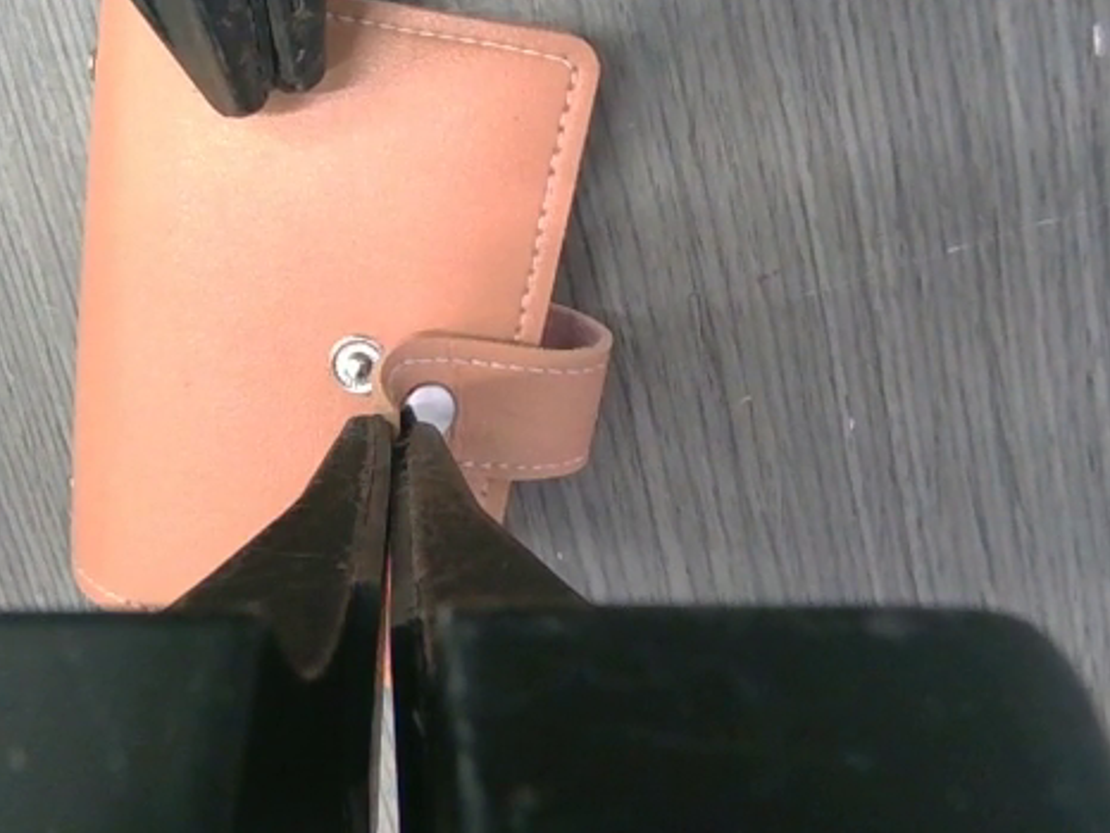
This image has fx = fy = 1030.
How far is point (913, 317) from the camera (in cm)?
15.7
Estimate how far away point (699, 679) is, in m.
0.033
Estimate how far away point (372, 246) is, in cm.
14.9
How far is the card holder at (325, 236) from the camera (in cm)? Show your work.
Real size ≈ 7.9 cm
Edges: (82, 293), (579, 314)
Size in pixels = √((579 − 82)² + (314 − 293)²) = 497 px
Depth = focal length × real size / size in pixels = 1030 × 7.9 / 497 = 16.4 cm
